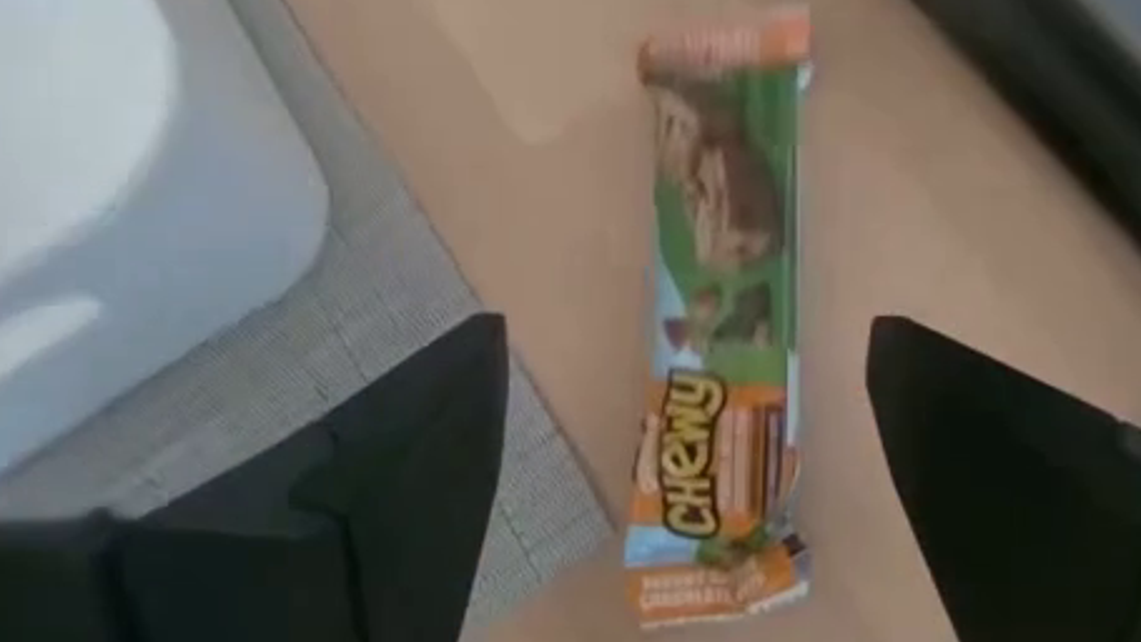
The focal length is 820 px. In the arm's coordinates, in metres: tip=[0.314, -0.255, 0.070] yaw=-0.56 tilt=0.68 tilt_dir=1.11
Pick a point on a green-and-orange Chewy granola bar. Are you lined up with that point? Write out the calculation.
Green-and-orange Chewy granola bar: at (723, 374)
Going straight down, the gripper lands at: (684, 428)
Gap right in the image ≈ 0.008 m
Gap up in the image ≈ 0.011 m
Image right, in the arm's axes = (cos(yaw), sin(yaw)) = (cos(-0.56), sin(-0.56)) = (0.847, -0.531)
Image up, in the arm's axes = (-sin(yaw), cos(yaw)) = (0.531, 0.847)
Move = gap right * image right + gap up * image up = 0.008 * (0.847, -0.531) + 0.011 * (0.531, 0.847) = (0.013, 0.005) m
New position = tip + move = (0.314, -0.255) + (0.013, 0.005) = (0.327, -0.250) m
Distance to move = sqrt(0.013^2 + 0.005^2) = 0.014 m
Lined up (within 0.02 m)? 0.014 < 0.02, so yes
